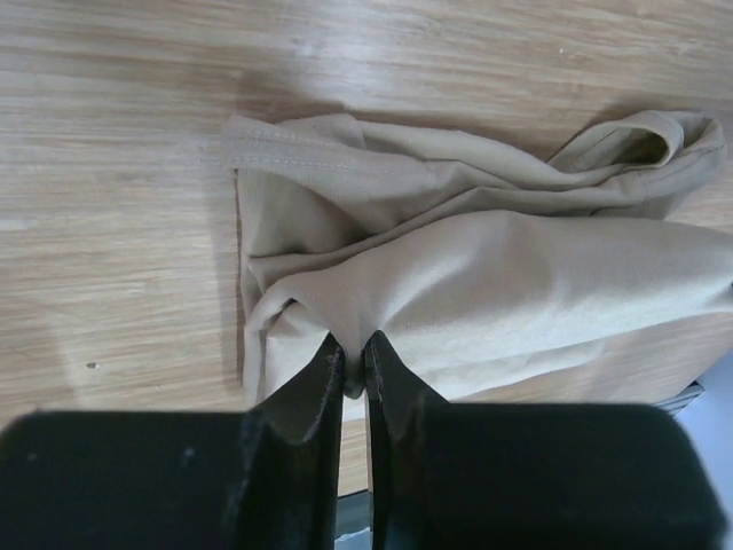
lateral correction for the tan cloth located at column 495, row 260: right
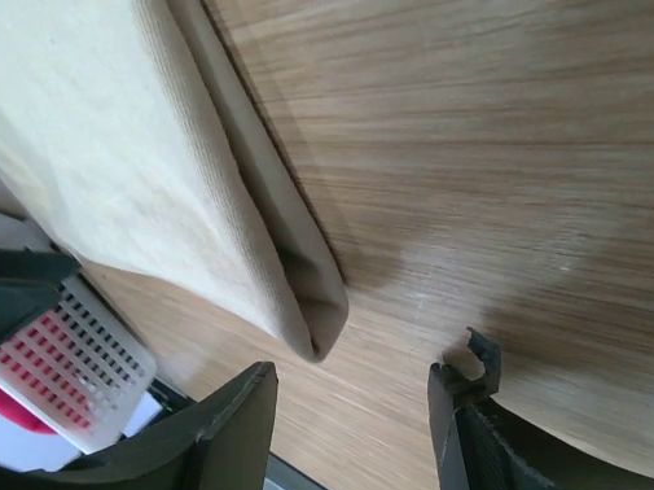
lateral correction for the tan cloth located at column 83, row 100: left
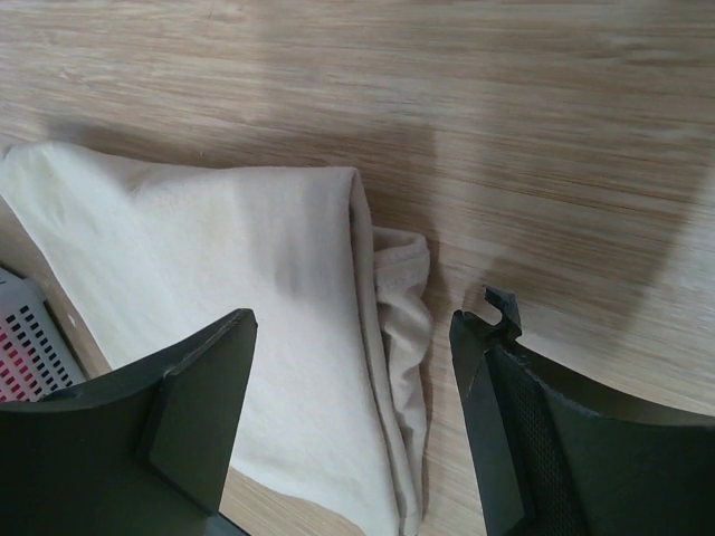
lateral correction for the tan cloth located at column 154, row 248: left
